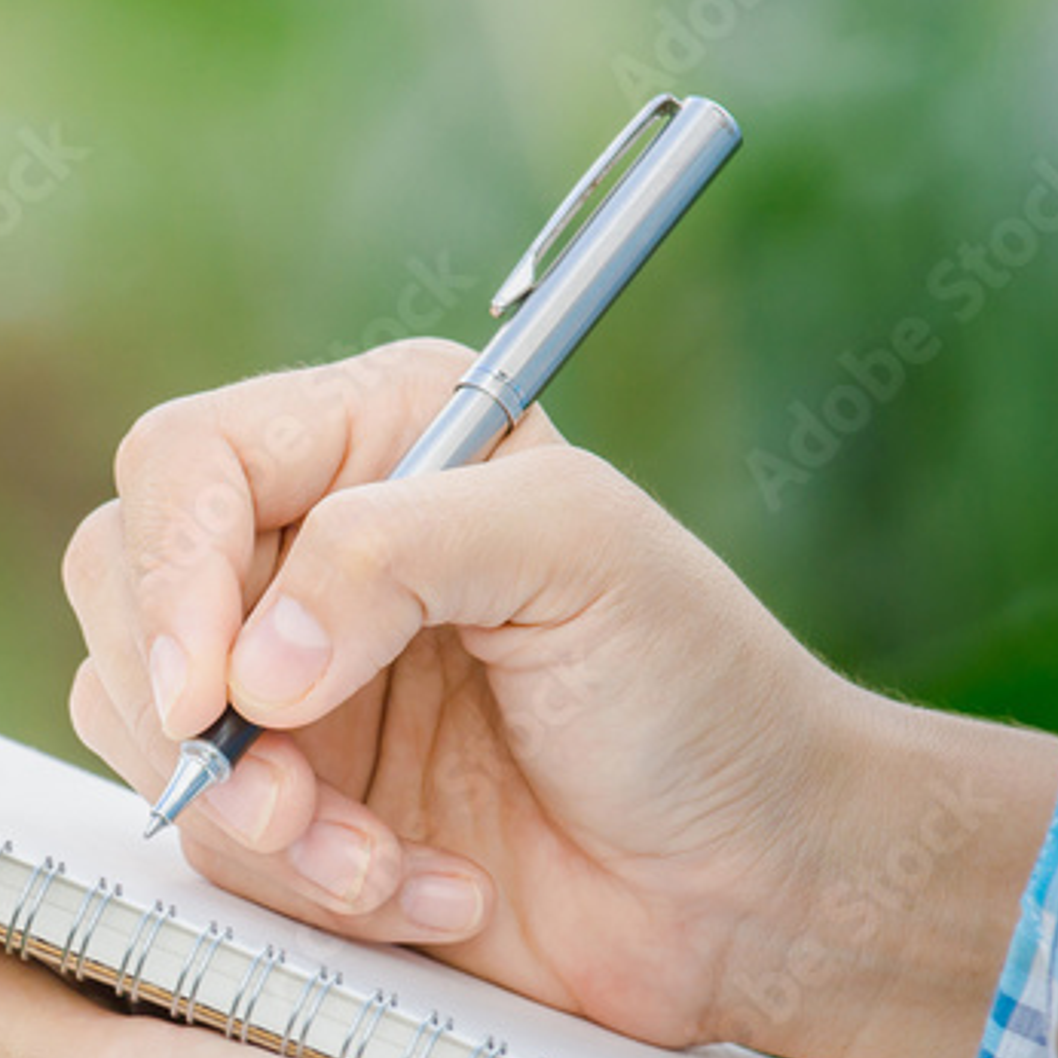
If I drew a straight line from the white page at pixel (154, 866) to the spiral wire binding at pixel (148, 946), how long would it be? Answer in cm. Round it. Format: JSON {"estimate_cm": 3}
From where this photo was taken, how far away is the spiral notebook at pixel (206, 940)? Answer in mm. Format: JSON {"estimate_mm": 412}
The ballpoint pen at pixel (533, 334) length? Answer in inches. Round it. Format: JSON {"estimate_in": 5}
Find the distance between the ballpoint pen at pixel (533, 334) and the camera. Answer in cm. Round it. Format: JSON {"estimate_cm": 45}
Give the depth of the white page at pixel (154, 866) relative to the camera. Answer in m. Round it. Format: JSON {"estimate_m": 0.44}
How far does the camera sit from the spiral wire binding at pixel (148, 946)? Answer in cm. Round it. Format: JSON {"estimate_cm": 41}
